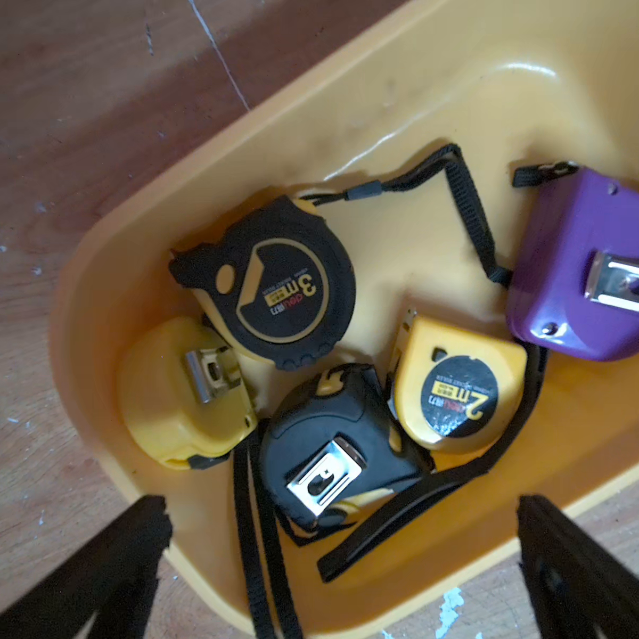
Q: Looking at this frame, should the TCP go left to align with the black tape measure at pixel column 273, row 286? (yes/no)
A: yes
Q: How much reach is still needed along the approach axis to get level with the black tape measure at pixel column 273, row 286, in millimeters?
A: around 67 mm
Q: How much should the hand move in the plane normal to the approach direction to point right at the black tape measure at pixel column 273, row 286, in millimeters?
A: left by 24 mm and up by 33 mm
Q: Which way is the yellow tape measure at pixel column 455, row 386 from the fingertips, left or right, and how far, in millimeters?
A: right by 54 mm
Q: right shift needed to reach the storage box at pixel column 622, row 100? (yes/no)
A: yes
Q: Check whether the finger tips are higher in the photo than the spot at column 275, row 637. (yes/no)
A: yes
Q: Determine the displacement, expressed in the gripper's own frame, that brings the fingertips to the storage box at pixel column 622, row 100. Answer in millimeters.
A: right by 123 mm, up by 94 mm and forward by 112 mm
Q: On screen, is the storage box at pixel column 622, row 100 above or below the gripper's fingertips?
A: above
